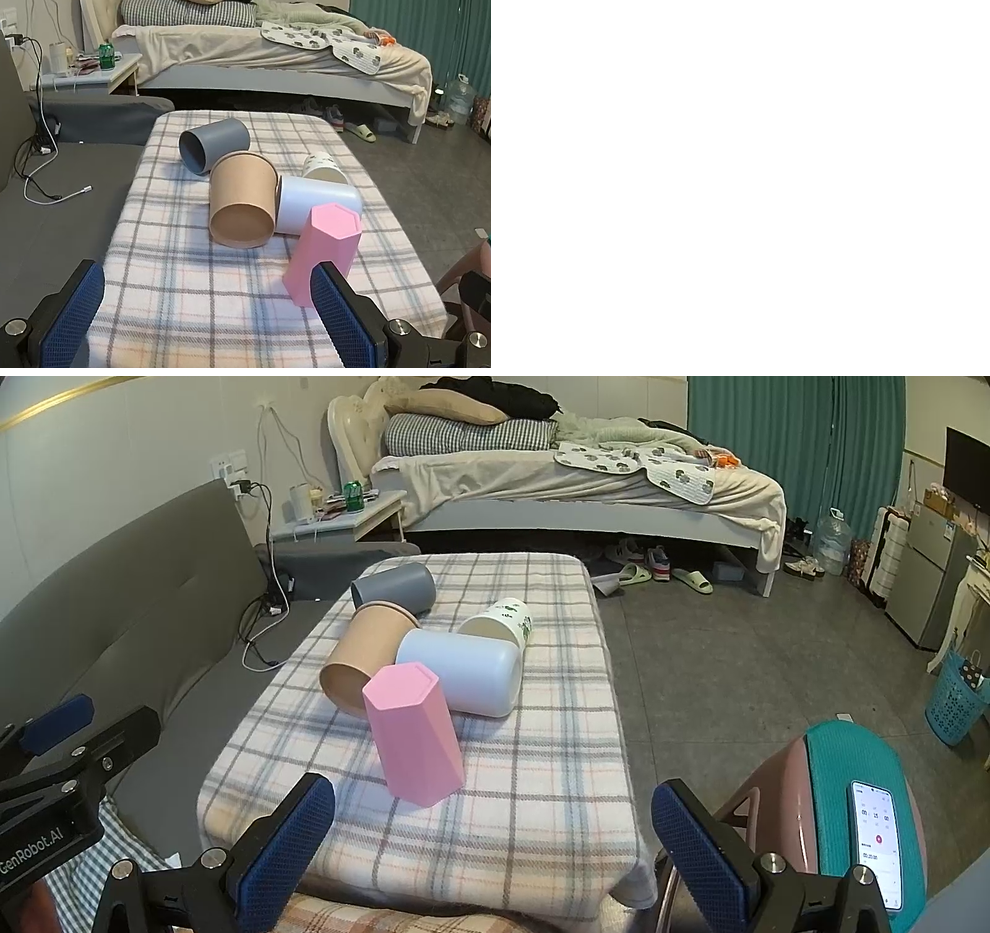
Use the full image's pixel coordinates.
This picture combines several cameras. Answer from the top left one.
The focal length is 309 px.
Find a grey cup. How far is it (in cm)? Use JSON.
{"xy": [212, 144], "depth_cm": 46.4}
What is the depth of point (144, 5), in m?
1.63
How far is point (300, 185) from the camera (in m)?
0.35
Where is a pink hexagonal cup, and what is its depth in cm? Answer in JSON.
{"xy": [320, 253], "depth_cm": 25.2}
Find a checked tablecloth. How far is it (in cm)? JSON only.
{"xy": [198, 300], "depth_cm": 29.8}
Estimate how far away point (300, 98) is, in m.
1.98
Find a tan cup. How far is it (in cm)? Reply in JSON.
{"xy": [241, 205], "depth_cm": 31.9}
